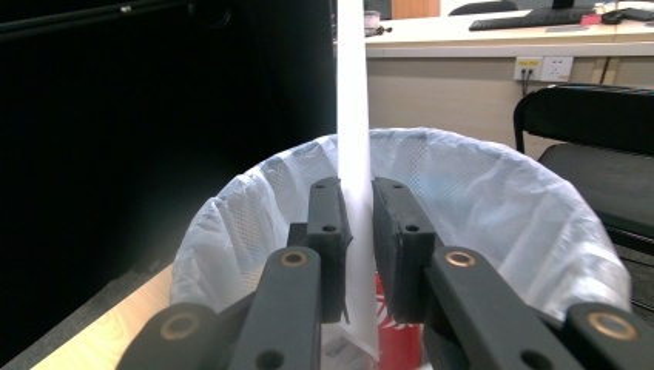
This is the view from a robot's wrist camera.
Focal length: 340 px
Does point 585,110 or point 255,222 sit farther from the camera?
[A] point 255,222 [B] point 585,110
[B] point 585,110

More than 300 centimetres between the camera and point 591,63?
[A] No [B] Yes
[A] No

Point 605,74 closer than point 454,238?
[A] No [B] Yes
[A] No

How far off is point 585,110 from point 255,222?
[A] 175.3 centimetres [B] 380.8 centimetres [C] 80.7 centimetres
[C] 80.7 centimetres

Give the depth of point 272,210 relative to the camera.
[A] 169.8 centimetres [B] 94.0 centimetres [C] 28.8 centimetres [D] 52.0 centimetres
[C] 28.8 centimetres

What is the distance between the camera and point 463,225?
[A] 13.6 centimetres [B] 6.5 centimetres [C] 28.8 centimetres
[C] 28.8 centimetres

Distance, point 605,74 to point 454,238?
[A] 125.6 centimetres [B] 61.1 centimetres
[A] 125.6 centimetres

Kindly provide the distance between point 591,63 and point 463,225.
[A] 57.5 centimetres [B] 84.8 centimetres [C] 125.0 centimetres [D] 39.0 centimetres
[C] 125.0 centimetres

